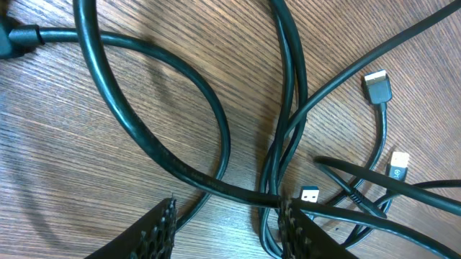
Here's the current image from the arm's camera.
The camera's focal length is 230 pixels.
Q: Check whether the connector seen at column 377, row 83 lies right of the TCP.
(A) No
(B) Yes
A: B
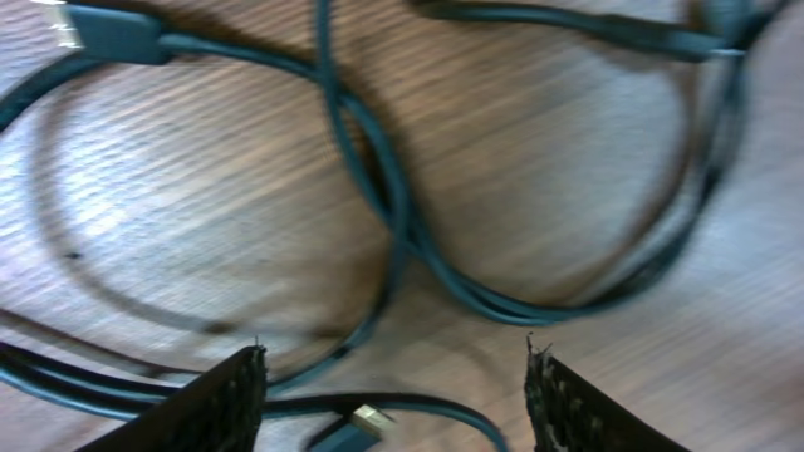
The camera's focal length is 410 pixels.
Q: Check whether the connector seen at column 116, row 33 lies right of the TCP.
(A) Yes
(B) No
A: B
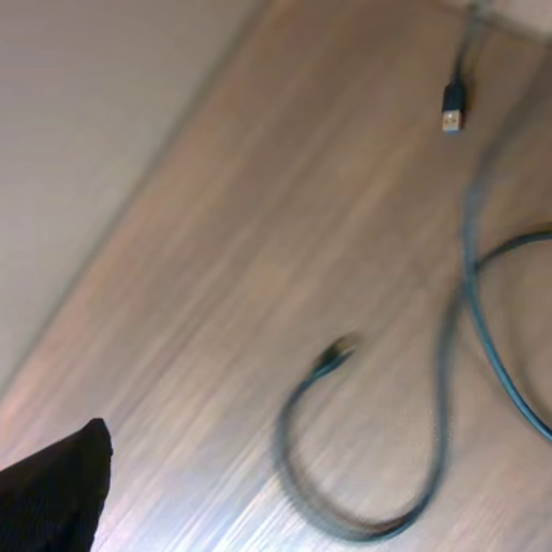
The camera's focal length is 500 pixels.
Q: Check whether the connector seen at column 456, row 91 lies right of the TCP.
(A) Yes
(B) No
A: A
